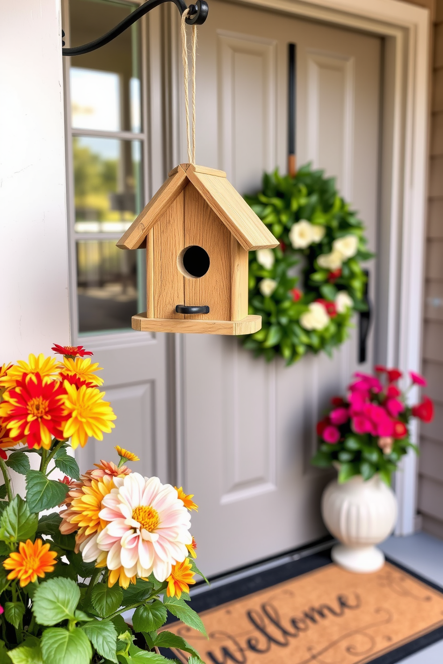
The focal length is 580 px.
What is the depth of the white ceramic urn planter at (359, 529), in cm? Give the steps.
Endpoints: (359, 475), (359, 572)
Physical size ~ 37.0 cm
Apparent size = 572 - 475 = 97 px
Depth = focal length * physical size / apparent size = 580 * 37.0 / 97 = 221.2 cm
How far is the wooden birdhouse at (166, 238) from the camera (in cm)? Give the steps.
Endpoints: (197, 165), (197, 332)
Physical size ~ 30.0 cm
Apparent size = 332 - 165 = 167 px
Depth = focal length * physical size / apparent size = 580 * 30.0 / 167 = 104.2 cm
